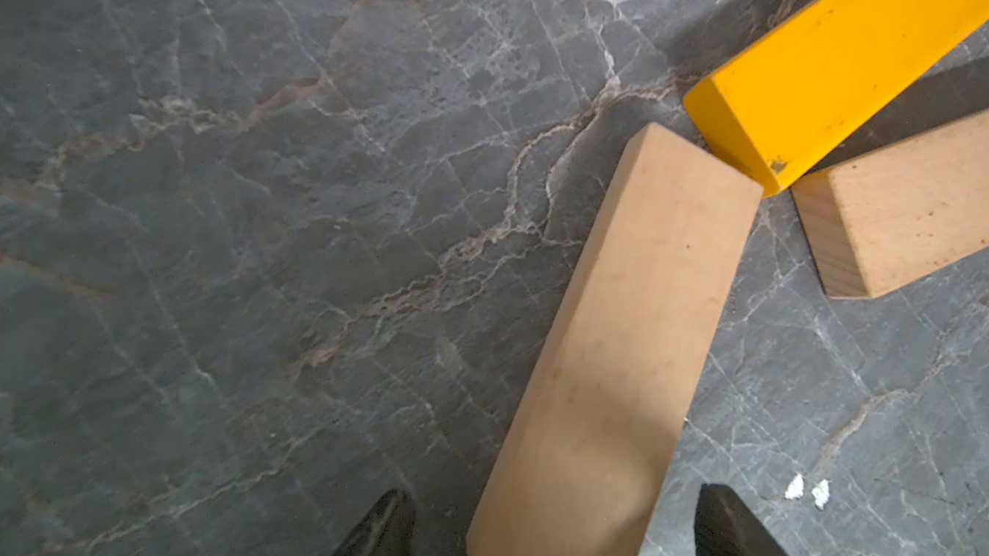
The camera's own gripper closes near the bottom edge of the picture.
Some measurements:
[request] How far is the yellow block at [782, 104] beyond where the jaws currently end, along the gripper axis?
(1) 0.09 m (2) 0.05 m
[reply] 2
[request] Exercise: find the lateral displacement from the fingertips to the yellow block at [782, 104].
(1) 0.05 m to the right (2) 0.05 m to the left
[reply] 1
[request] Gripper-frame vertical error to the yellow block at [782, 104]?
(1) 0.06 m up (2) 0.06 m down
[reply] 1
